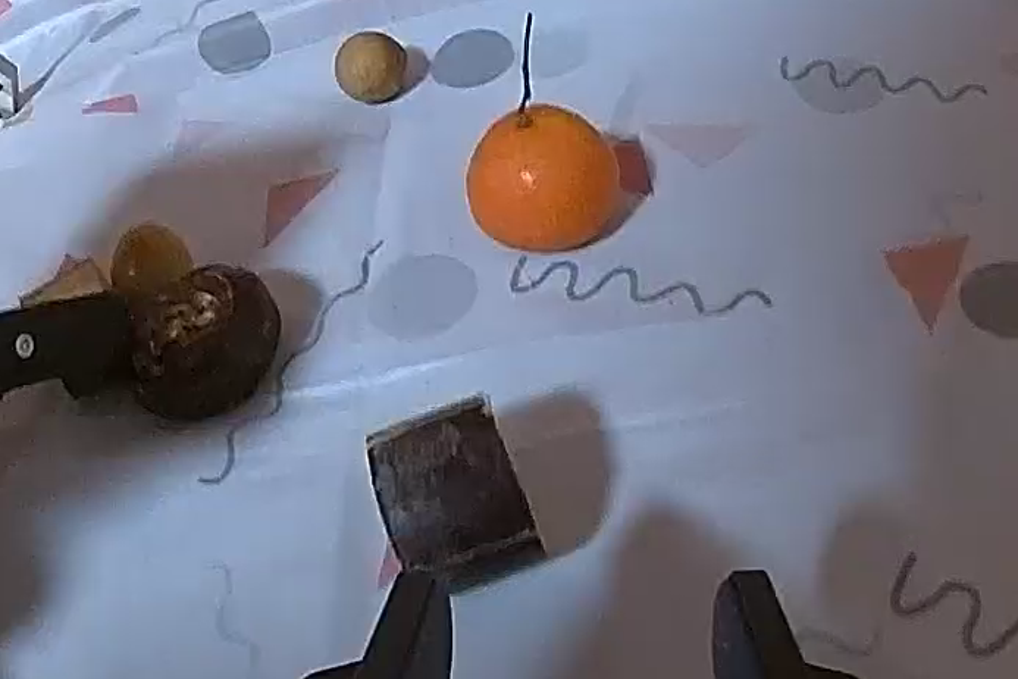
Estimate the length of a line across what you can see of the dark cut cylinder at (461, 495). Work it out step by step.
Physical span ≈ 2.6 cm
Edges: (383, 525), (518, 474)
Span in pixels = sqrt((518 - 383)^2 + (525 - 474)^2) = 144 px
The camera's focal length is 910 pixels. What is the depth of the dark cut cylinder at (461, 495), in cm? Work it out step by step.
Depth = focal length * physical span / span in pixels = 910 * 2.6 / 144 = 16.4 cm
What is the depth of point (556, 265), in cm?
24.2
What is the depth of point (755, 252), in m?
0.234
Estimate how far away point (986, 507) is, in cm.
17.5
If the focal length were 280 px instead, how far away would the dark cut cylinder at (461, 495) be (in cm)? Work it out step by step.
Depth = focal length * physical span / span in pixels = 280 * 2.6 / 144 = 5.1 cm
